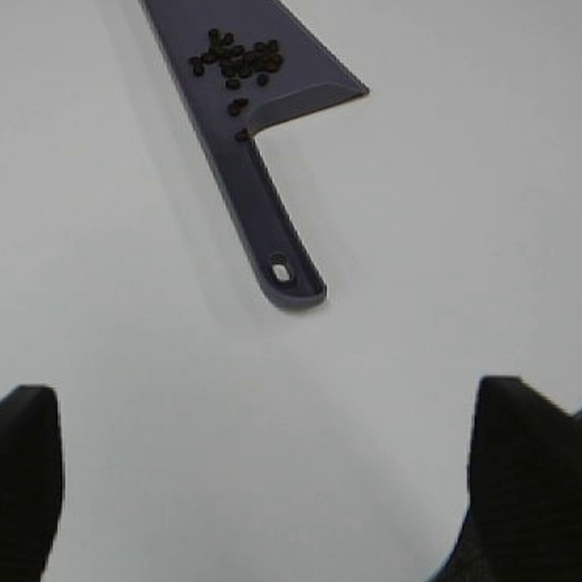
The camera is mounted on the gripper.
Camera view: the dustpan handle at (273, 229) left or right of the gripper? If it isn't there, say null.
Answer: Right, as far as I can tell.
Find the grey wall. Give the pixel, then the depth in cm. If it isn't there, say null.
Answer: null
